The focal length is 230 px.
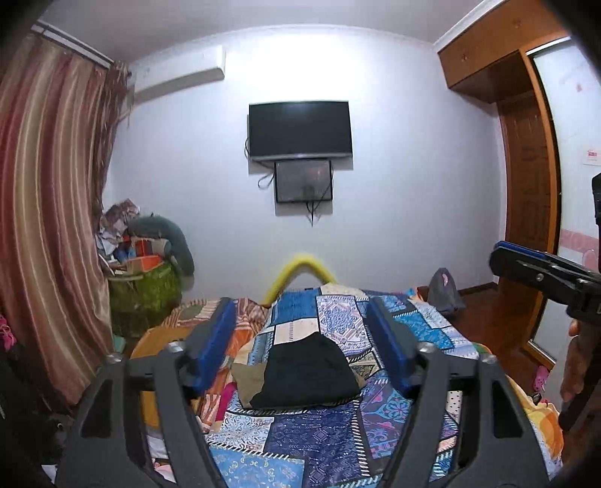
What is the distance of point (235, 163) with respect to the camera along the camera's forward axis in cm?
159.6

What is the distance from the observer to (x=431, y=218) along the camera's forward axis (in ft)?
5.734

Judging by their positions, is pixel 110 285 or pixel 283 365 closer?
pixel 283 365

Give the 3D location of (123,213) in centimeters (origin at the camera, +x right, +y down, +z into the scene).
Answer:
(-147.1, -24.0, 147.1)

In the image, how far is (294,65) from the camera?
1445 millimetres

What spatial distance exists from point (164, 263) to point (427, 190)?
2171 mm

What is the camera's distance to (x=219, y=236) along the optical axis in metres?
1.693

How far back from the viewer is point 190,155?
1.560 meters

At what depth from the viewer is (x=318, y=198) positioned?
160.1 centimetres

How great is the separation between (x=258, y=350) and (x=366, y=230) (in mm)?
1277

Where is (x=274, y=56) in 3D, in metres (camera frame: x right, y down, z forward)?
(-0.219, -1.510, 1.418)

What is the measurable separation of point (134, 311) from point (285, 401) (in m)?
1.453

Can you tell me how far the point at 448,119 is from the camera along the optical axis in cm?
157.4

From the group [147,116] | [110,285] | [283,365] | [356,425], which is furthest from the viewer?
[147,116]

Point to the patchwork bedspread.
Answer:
(308, 443)

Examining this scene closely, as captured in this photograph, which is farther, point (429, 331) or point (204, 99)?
point (204, 99)

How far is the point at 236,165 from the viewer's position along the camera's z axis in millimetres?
1599

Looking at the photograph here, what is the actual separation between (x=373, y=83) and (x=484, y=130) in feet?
4.289
